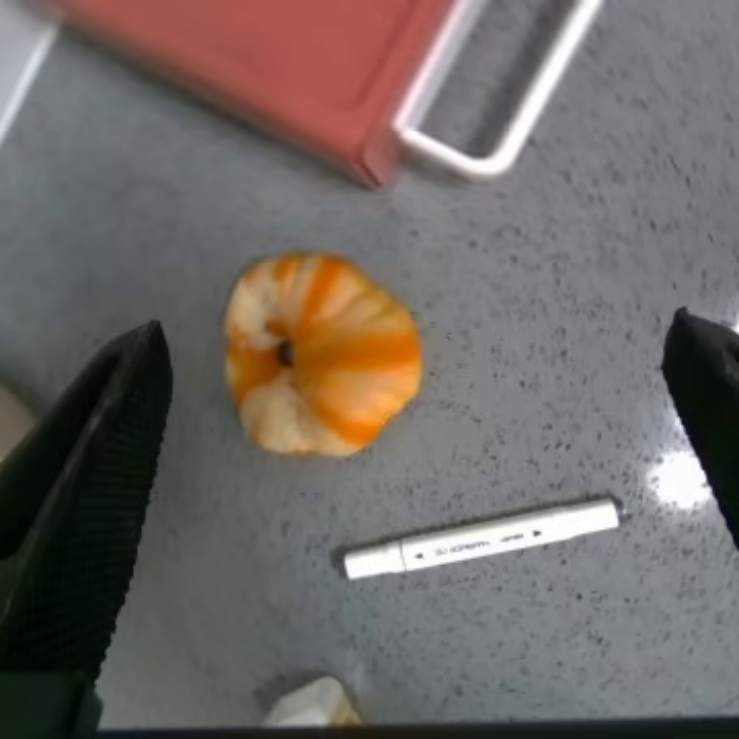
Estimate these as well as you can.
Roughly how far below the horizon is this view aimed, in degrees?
Roughly 80 degrees
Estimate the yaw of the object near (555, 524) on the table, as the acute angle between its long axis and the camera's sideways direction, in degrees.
Roughly 15 degrees
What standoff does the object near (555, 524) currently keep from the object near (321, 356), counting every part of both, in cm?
Roughly 5.4 cm
